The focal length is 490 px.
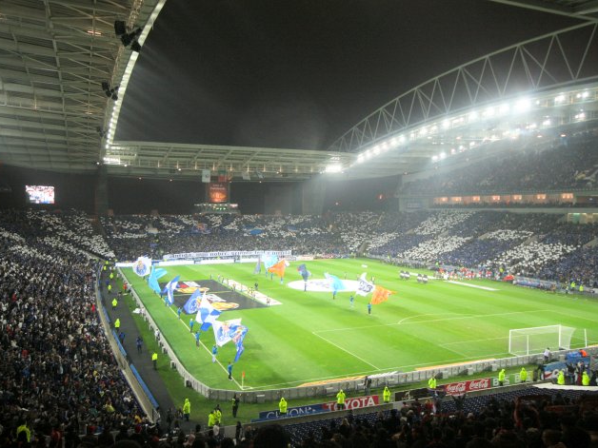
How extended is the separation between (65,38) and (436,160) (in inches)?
2524

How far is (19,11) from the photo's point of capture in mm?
21189

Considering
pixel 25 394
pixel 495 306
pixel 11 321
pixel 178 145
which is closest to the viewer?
pixel 25 394

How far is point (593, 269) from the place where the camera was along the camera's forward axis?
1814 inches

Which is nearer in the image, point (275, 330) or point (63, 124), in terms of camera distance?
point (275, 330)

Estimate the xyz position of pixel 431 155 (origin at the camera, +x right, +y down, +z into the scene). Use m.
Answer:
(19.91, -10.27, 73.22)

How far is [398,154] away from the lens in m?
69.3

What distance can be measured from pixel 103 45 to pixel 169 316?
19243mm

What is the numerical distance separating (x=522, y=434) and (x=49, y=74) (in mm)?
31181

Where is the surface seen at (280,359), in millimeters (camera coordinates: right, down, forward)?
(-1006, 7347, 26618)

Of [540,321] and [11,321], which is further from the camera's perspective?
[540,321]

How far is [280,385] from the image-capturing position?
2291cm

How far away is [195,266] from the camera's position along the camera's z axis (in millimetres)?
63482

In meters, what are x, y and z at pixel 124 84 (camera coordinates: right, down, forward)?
(-10.77, -8.63, 30.29)

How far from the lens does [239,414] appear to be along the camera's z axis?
2013cm

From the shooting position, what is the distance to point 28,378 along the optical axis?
17122 millimetres

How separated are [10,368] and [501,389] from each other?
1984 cm

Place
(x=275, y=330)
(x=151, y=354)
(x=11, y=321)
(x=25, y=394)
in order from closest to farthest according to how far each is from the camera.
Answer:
(x=25, y=394), (x=11, y=321), (x=151, y=354), (x=275, y=330)

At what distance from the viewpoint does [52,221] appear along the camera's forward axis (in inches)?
2587

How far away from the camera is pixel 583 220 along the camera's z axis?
57674mm

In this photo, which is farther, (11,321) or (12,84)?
(12,84)

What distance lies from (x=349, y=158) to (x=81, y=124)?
39.0 meters

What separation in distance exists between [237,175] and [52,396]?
6521cm
